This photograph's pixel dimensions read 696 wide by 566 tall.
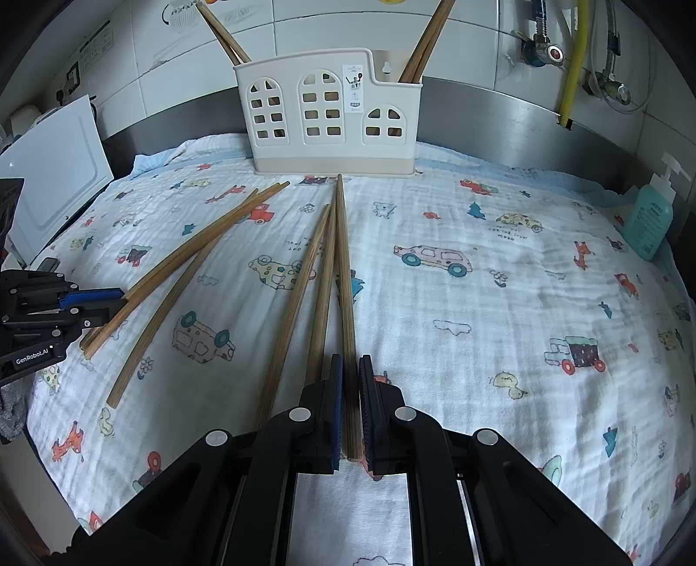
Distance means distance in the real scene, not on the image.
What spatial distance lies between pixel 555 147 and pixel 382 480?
471 millimetres

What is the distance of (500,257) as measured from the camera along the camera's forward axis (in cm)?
17.9

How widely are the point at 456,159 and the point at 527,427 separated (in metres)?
0.336

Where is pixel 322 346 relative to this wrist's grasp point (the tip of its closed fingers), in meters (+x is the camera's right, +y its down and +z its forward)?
(-0.014, -0.011, 0.006)

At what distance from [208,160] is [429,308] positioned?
0.407 meters

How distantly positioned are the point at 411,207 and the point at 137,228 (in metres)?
0.301

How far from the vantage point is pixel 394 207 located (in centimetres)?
22.5

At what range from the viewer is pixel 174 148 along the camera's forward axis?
0.379 metres

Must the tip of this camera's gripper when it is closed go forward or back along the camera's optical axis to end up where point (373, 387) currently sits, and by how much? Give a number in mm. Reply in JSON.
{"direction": "back", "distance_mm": 40}

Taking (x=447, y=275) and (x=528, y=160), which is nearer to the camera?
(x=447, y=275)

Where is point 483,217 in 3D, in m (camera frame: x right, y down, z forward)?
(0.124, -0.071, 0.215)

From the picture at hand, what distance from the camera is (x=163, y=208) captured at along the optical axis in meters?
0.257

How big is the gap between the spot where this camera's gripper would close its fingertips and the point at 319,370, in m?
0.015

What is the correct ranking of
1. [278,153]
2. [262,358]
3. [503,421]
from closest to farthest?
1. [503,421]
2. [262,358]
3. [278,153]

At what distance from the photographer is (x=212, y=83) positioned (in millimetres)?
314

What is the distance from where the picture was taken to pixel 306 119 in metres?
0.228

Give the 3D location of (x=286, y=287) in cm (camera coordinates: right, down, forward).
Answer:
(-3.8, -0.6, 16.4)

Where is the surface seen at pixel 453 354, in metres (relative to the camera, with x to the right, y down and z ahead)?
(0.056, 0.031, 0.131)

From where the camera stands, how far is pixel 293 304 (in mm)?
152

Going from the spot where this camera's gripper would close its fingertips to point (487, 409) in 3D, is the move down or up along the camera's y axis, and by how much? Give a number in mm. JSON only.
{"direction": "down", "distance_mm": 18}

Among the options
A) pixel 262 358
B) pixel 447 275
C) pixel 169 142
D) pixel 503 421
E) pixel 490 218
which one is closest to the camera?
pixel 503 421

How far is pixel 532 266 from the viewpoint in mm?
172

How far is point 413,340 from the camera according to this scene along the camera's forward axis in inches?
5.44

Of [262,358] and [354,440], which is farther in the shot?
[262,358]

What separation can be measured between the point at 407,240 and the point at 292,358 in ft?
0.396

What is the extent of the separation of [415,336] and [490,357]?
1.74 inches
